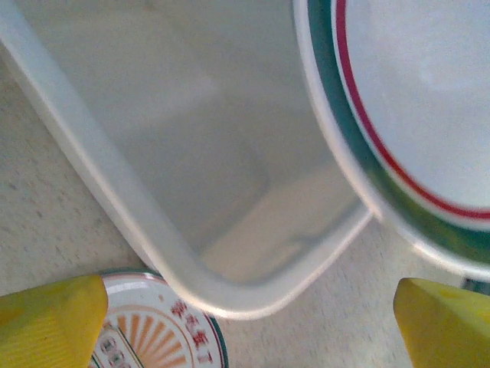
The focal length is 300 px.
Pushing the green-rimmed plate at pixel (458, 248) to the white plastic bin at pixel (172, 101) moves it, in depth from the camera, farther
To be in the horizontal centre of the wrist-camera image, the green-rimmed plate at pixel (458, 248) would need to be nudged to the left.
The photo shows the green-rimmed plate at pixel (458, 248), relative to the white plastic bin at pixel (172, 101), on the right.
Vertical direction of the white plastic bin at pixel (172, 101) from the green-rimmed plate at pixel (458, 248) in the frame: up
